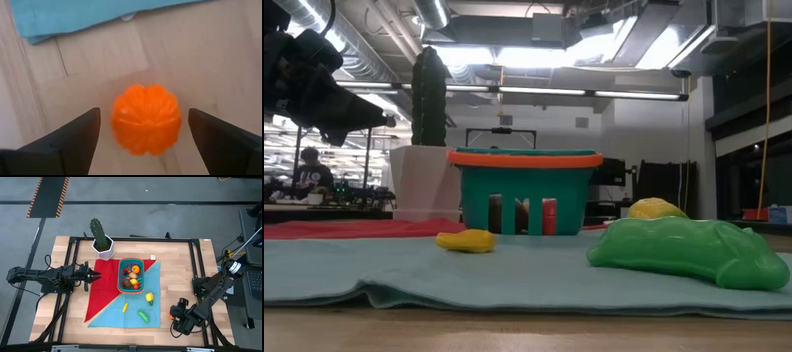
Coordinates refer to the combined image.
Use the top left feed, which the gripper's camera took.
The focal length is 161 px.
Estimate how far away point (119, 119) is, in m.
0.103
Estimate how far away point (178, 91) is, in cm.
13.6
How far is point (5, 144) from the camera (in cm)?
13.9
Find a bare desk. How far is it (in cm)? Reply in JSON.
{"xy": [232, 59], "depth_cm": 13.6}
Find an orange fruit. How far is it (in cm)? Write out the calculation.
Position in the image: (146, 118)
Edge pixels: (110, 119), (181, 119)
Size in pixels = 181 - 110 = 71 px
Physical size ≈ 4.7 cm
Distance from the camera = focal length * physical size / size in pixels = 161 * 4.7 / 71 = 10.7 cm
